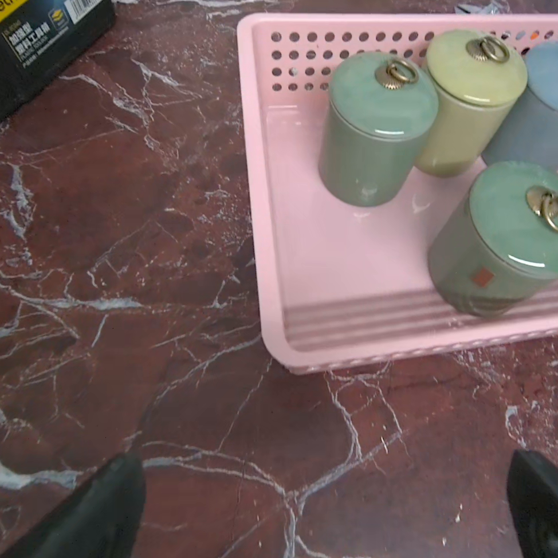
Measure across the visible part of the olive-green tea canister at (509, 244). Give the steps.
Physical size: about 7.5 cm
Edge pixels: (473, 183), (537, 290)
Size in the image = sqrt((537 - 473)^2 + (290 - 183)^2) = 125 px
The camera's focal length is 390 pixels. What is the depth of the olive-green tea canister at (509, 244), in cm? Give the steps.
Distance = focal length * physical size / size in the image = 390 * 7.5 / 125 = 23.4 cm
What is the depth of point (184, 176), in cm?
33.0
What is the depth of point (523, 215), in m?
0.23
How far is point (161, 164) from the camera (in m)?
0.33
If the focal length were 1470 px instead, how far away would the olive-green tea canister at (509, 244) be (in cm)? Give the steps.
Distance = focal length * physical size / size in the image = 1470 * 7.5 / 125 = 88.2 cm
